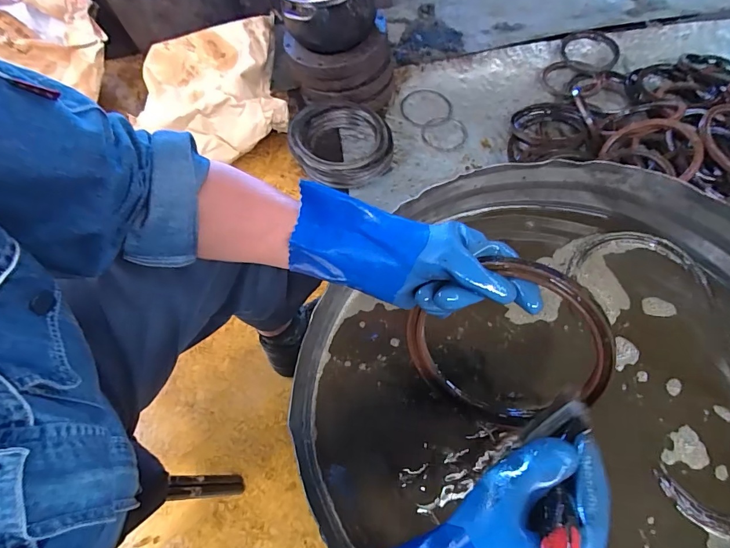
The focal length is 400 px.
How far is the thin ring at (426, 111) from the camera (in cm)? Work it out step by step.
Edges: (399, 109), (453, 109)
Real span: about 13.4 cm
Span in pixels = 453 - 399 = 54 px
Distance from the camera = focal length * real span / span in pixels = 400 * 13.4 / 54 = 99.3 cm
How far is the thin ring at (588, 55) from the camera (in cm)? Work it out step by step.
Edges: (559, 52), (620, 52)
Real span: about 15.7 cm
Span in pixels = 620 - 559 = 61 px
Distance from the camera = focal length * real span / span in pixels = 400 * 15.7 / 61 = 103.0 cm
